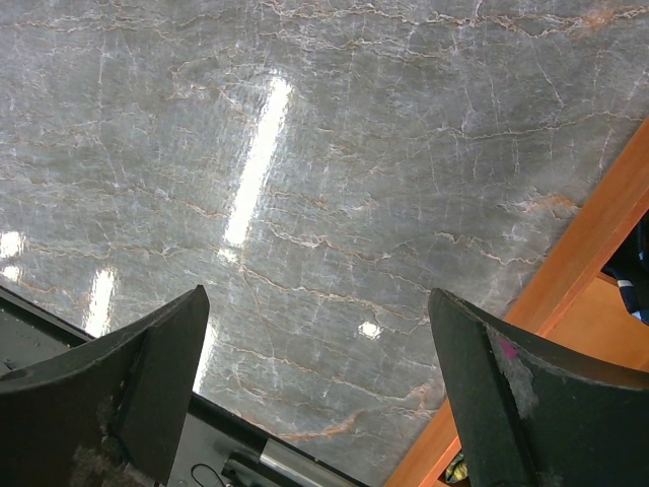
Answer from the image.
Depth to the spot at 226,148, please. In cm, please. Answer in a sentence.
The spot at 226,148 lies at roughly 28.5 cm from the camera.

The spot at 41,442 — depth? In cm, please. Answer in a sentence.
The spot at 41,442 is at a depth of 6.2 cm.

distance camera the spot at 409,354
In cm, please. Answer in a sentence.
The spot at 409,354 sits 29.5 cm from the camera.

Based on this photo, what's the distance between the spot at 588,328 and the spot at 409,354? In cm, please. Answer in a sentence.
The spot at 588,328 and the spot at 409,354 sit about 11.8 cm from each other.

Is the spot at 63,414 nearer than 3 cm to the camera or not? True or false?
False.

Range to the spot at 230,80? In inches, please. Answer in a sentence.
The spot at 230,80 sits 10.6 in from the camera.

